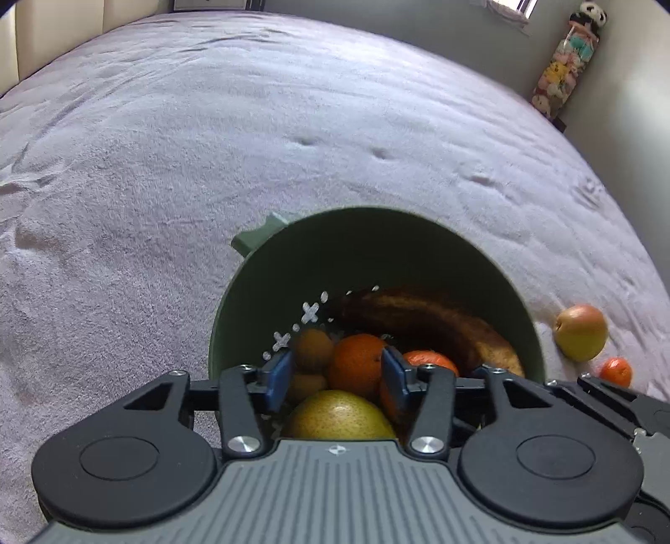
Operator: Does the camera see the brown banana at (x=427, y=318) at a greater distance than the surface at (x=94, y=120)?
Robot: No.
Operator: Which is nearest the camera out of the yellow-red apple at (x=582, y=333) and the yellow pear at (x=339, y=414)?
Robot: The yellow pear.
Operator: I'm trying to tell which is farther from the camera, the green basket at (x=419, y=234) or the surface at (x=533, y=228).
Robot: The surface at (x=533, y=228).
Operator: Say the depth of the bed cover at (x=251, y=147). In centimeters, please.
Robot: 34.8 centimetres.
Operator: how much deeper in the frame is the surface at (x=99, y=153) than the surface at (x=220, y=367)
In centimeters, please.
Robot: 15.5 centimetres.
Operator: So how far away from us is the surface at (x=495, y=75) in this picture, in centimeters?
Robot: 173.3 centimetres.
